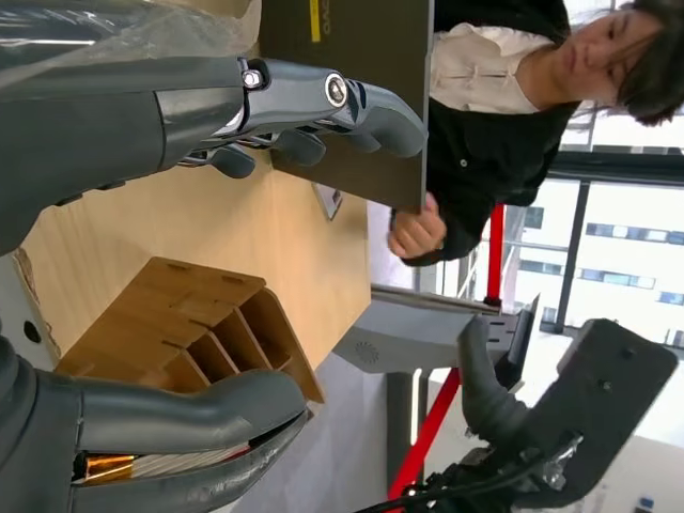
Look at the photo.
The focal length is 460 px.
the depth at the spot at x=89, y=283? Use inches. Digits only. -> 14
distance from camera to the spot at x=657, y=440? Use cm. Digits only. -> 208
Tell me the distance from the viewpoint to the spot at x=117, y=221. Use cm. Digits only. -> 36
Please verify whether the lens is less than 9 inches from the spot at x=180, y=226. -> no
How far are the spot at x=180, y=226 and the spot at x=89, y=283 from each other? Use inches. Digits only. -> 4
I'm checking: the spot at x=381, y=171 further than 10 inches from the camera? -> yes
